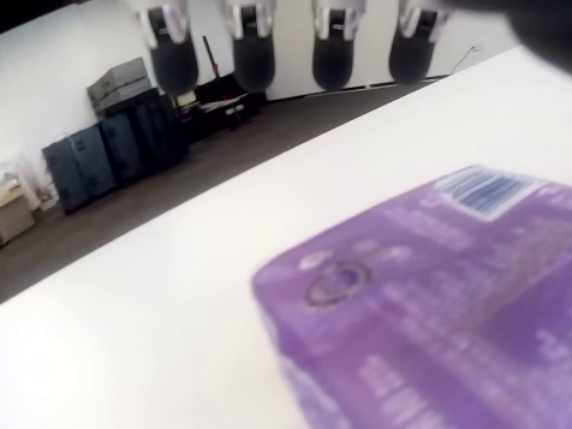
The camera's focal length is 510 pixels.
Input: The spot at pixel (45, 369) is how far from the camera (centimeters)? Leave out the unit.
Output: 29.1
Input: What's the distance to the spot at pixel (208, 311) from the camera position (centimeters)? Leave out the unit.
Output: 29.4
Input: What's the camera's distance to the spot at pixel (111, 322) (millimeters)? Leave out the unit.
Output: 327
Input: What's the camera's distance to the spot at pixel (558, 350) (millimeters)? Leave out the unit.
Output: 70
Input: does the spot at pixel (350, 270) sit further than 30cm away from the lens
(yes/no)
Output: no
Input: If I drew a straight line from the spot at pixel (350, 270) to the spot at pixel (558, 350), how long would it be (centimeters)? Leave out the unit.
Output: 6.3
